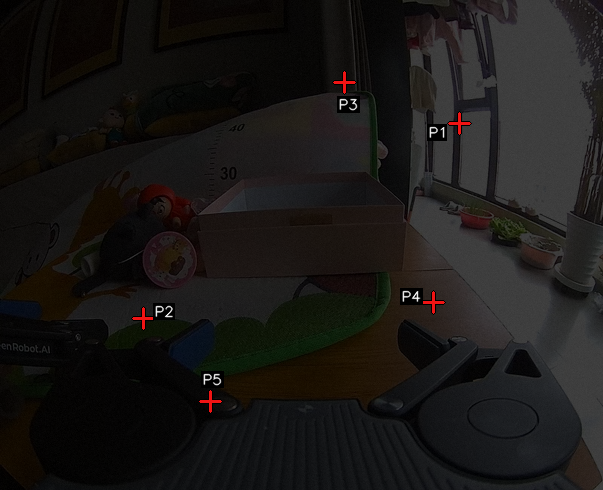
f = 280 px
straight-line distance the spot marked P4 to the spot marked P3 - 0.733 meters
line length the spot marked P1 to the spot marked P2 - 3.347 meters
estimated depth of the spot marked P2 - 0.208 meters
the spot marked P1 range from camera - 2.544 meters
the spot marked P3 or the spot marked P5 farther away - The spot marked P3
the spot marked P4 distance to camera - 0.227 meters
